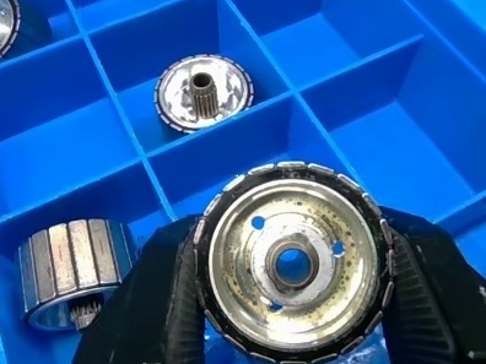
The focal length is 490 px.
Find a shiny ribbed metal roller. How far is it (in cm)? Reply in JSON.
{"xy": [75, 261], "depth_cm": 13.3}
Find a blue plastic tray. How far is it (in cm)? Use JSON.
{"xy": [400, 80], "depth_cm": 18.1}
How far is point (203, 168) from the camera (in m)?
0.167
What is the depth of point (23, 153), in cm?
19.2
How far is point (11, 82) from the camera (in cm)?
17.5
